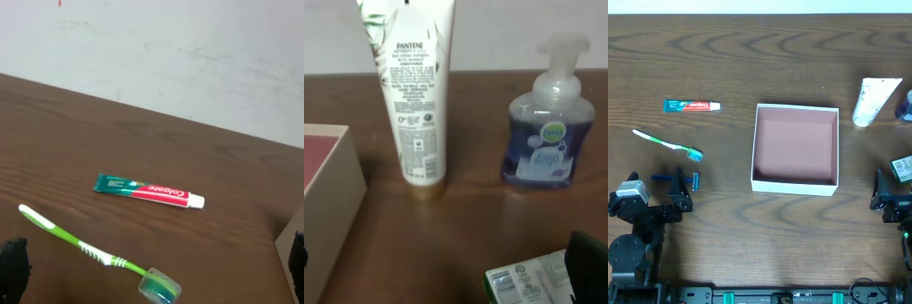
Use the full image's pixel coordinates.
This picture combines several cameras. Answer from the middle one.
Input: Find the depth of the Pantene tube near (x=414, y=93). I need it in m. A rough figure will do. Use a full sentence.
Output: From the lens, the Pantene tube near (x=414, y=93) is about 0.23 meters away.
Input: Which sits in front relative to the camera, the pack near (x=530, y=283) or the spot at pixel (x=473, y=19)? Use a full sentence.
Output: Of the pack near (x=530, y=283) and the spot at pixel (x=473, y=19), nearest the camera position is the pack near (x=530, y=283).
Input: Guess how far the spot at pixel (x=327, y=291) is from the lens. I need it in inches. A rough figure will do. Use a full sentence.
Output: The camera sees the spot at pixel (x=327, y=291) at a depth of 9 inches.
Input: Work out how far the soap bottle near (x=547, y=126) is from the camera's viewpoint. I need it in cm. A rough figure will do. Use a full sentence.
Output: The z-distance from the camera to the soap bottle near (x=547, y=126) is 27 centimeters.
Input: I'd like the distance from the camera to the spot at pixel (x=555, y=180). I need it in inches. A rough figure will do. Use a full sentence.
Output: From the viewpoint of this photo, the spot at pixel (x=555, y=180) is 12 inches away.
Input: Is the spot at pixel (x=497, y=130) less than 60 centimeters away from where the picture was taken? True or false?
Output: True.
